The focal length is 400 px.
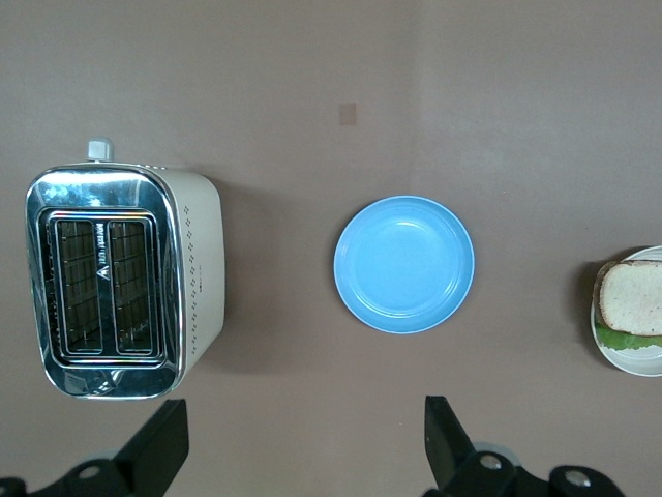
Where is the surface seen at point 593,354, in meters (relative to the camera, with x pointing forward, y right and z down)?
(0.616, 0.401, 0.158)

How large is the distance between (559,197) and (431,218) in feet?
0.623

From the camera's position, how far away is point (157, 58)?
21.36 inches

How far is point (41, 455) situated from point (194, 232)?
499mm

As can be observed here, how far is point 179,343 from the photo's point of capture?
41.9cm

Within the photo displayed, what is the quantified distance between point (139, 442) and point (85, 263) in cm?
37.5

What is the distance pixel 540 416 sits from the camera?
632mm

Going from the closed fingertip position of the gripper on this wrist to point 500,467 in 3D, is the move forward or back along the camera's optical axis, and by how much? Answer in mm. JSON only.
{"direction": "back", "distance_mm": 63}

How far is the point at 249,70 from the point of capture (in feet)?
1.791

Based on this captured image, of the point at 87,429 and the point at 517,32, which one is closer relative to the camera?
the point at 517,32

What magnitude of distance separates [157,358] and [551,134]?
584 millimetres

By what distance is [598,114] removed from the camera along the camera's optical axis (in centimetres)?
55.8

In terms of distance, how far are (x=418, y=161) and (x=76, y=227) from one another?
0.428 meters

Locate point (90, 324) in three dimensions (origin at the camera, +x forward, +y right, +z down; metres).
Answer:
(0.432, -0.265, 0.078)

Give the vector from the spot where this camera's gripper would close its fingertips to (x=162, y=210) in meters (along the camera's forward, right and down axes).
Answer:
(0.230, -0.159, -0.104)

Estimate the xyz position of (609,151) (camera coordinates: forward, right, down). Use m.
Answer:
(0.566, 0.393, -0.144)

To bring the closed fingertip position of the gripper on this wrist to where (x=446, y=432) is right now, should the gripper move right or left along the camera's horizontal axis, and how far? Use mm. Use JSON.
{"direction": "right", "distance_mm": 44}

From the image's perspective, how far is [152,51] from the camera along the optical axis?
21.29 inches

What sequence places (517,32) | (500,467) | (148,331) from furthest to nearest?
(517,32) > (148,331) > (500,467)

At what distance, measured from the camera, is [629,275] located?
54.8 cm

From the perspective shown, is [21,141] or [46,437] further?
[46,437]

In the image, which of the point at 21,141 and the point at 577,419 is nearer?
the point at 21,141

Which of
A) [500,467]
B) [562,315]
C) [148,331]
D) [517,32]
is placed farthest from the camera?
[562,315]

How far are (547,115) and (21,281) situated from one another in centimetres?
80.0

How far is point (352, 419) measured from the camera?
0.631m

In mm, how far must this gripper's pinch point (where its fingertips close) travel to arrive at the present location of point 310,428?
517

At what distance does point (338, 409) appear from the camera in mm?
628
